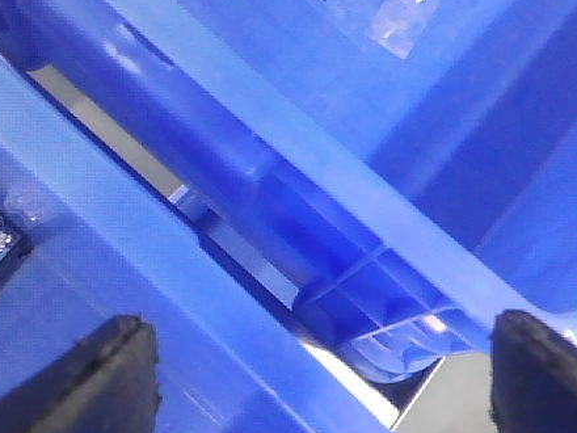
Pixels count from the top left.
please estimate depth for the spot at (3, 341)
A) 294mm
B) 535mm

A) 294mm

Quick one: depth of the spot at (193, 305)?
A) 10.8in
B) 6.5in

B) 6.5in

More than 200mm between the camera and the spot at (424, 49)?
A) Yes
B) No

A) Yes

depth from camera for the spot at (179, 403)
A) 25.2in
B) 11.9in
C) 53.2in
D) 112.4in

B) 11.9in

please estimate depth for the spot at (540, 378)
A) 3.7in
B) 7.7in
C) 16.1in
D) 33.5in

A) 3.7in

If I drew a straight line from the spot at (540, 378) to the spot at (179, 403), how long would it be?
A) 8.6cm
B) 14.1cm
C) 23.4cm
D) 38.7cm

C) 23.4cm

